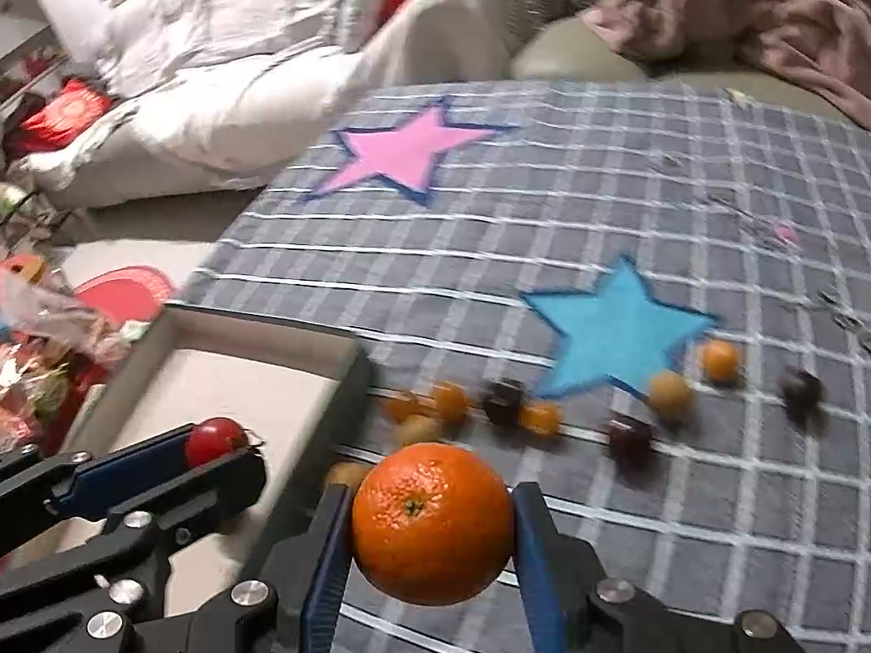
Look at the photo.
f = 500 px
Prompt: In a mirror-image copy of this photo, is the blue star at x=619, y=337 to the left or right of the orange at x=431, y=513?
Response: Left.

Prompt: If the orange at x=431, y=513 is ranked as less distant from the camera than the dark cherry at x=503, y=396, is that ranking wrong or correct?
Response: Correct.

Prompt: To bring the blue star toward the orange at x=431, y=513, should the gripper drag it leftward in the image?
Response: Yes.

